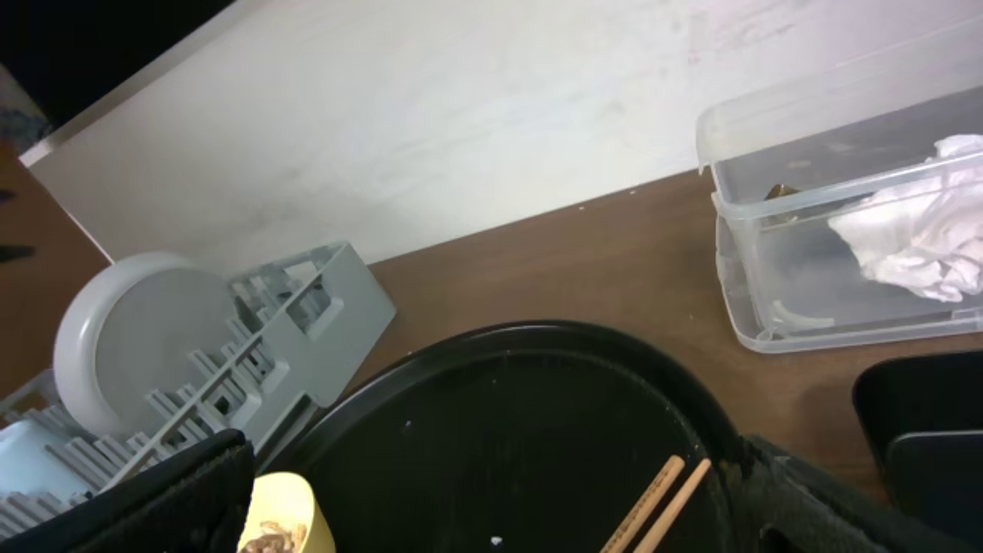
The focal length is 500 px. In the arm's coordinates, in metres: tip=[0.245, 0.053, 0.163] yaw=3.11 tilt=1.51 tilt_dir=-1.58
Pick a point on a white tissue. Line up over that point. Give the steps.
White tissue: pixel (913, 237)
Where the gripper would land: below the picture
Offset right in the picture ≈ 0.192 m
Offset up in the picture ≈ 0.172 m
Picture right, in the arm's axes = (cos(yaw), sin(yaw)) = (cos(3.11), sin(3.11)) = (-1.000, 0.032)
Picture up, in the arm's axes = (-sin(yaw), cos(yaw)) = (-0.032, -1.000)
Move = offset right × picture right + offset up × picture up = 0.192 × (-1.000, 0.032) + 0.172 × (-0.032, -1.000) = (-0.198, -0.166) m
New position = tip + move = (0.245, 0.053) + (-0.198, -0.166) = (0.047, -0.113) m
Distance to move = √((-0.198)² + (-0.166)²) = 0.258 m
Already lined up (within 0.02 m)? 0.258 ≥ 0.02, so no
